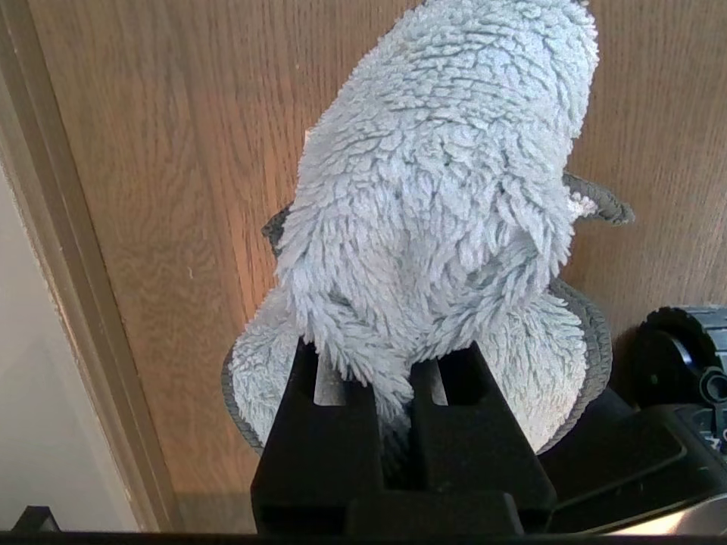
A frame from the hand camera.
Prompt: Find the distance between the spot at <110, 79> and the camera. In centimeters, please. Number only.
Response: 40.5

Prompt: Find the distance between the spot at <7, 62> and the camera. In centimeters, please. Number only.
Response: 35.3

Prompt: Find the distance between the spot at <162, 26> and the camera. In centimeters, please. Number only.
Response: 39.0

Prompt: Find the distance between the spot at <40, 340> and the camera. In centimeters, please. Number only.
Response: 41.0

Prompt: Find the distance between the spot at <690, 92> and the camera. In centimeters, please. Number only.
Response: 44.0

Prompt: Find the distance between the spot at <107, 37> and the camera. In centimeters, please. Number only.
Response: 39.0

